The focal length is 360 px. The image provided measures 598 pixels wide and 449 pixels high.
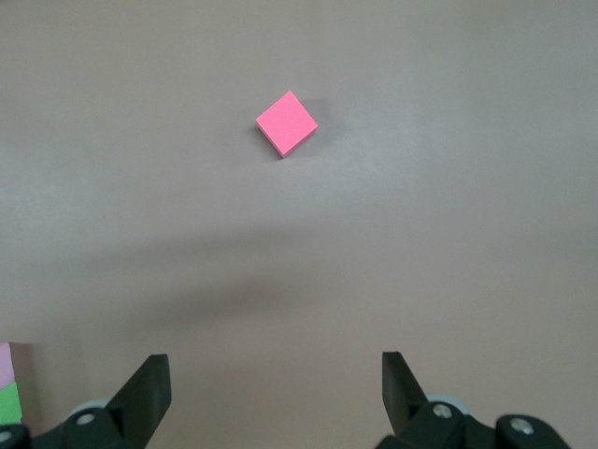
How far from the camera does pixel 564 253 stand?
1.838 ft

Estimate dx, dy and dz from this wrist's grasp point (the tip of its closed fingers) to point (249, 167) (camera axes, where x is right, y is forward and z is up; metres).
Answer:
(-0.066, 0.377, 0.146)

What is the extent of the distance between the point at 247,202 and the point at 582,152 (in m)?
0.515

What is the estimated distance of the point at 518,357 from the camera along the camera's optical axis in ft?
1.892

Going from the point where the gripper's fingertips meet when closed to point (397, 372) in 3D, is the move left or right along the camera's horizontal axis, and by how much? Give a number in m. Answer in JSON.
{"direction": "right", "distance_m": 0.045}

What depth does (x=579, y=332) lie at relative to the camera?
0.574 meters

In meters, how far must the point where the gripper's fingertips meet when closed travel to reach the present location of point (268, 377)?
0.451

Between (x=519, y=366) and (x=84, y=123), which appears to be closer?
(x=84, y=123)

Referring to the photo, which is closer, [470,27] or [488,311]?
[470,27]

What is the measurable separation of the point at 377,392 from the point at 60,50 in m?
0.707

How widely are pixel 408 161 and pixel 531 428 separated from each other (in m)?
0.485

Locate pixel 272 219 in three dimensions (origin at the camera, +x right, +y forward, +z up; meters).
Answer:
(-0.044, 0.549, 0.010)

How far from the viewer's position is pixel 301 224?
0.551 meters

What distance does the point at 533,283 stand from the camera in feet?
1.852

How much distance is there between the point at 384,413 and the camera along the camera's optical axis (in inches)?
22.98

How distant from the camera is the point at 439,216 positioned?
21.74 inches

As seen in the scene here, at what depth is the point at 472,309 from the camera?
0.568m

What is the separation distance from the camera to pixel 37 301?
21.86 inches

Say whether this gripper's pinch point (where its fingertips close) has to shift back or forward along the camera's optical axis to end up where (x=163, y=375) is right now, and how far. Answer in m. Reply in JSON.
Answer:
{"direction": "back", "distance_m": 0.019}

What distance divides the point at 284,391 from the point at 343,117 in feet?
1.434

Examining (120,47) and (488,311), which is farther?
(488,311)

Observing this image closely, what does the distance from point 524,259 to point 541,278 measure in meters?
0.042

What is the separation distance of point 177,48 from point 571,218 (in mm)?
647

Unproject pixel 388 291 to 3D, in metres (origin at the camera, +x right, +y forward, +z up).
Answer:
(0.135, 0.563, -0.102)

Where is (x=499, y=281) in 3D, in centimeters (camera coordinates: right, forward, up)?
(31.1, 56.4, -8.6)
